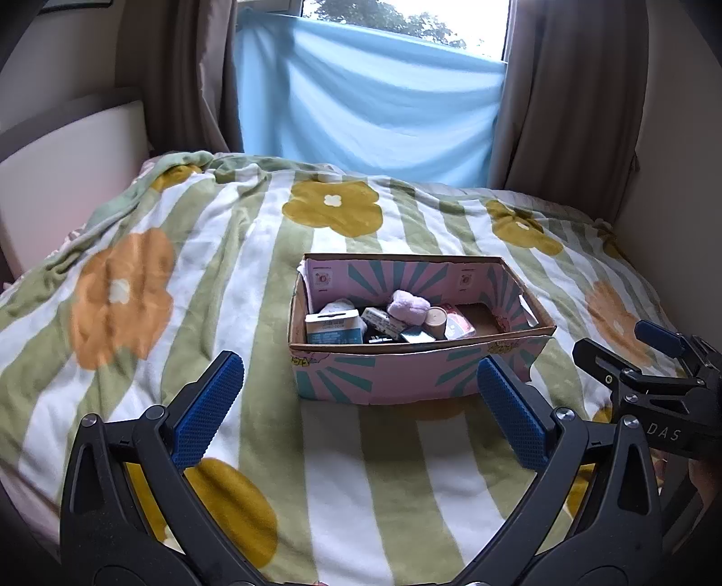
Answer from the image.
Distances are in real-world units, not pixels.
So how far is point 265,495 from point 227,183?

About 700 millimeters.

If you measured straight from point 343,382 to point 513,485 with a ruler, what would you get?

About 266 millimeters.

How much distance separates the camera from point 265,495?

About 218 millimeters.

